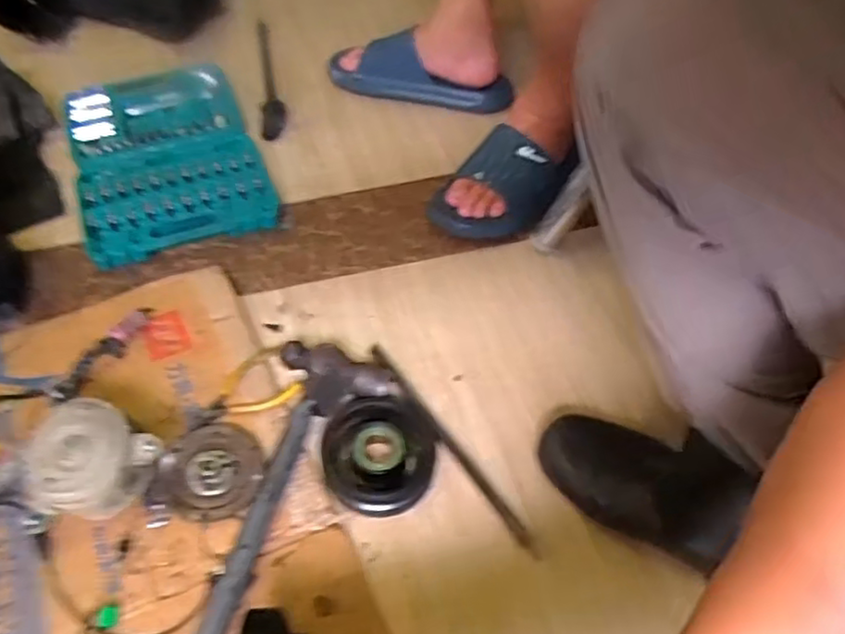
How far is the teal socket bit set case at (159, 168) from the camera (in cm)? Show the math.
Endpoints: (78, 205), (264, 159)
True size ≈ 27.5 cm
Size in pixels = √((264 - 78)² + (205 - 159)²) = 192 px
Focal length ≈ 670 px
Depth = focal length × true size / size in pixels = 670 × 27.5 / 192 = 96.0 cm
